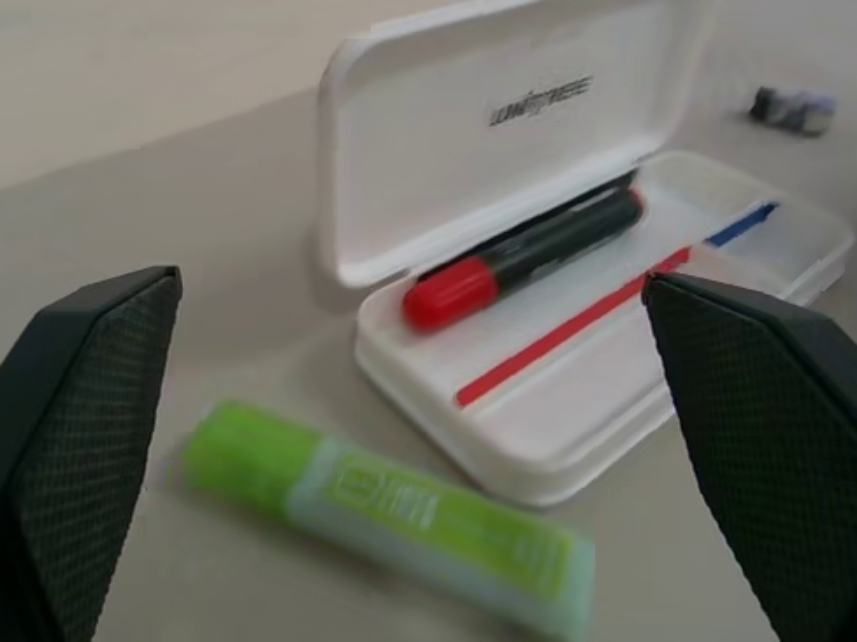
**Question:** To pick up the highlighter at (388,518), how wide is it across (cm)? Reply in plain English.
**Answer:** Measured across, the highlighter at (388,518) comes to 2.3 centimetres.

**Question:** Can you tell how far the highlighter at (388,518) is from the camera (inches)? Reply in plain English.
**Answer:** The highlighter at (388,518) lies at roughly 6.8 inches from the camera.

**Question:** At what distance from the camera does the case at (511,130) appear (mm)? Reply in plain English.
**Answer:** The case at (511,130) appears at a camera distance of 234 millimetres.

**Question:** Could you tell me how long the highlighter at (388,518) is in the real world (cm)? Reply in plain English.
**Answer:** Lengthwise, the highlighter at (388,518) comes in at around 10.8 centimetres.

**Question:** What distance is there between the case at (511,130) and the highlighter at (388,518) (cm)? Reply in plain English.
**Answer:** Measured in 3D, the distance from the case at (511,130) to the highlighter at (388,518) is 13.0 centimetres.

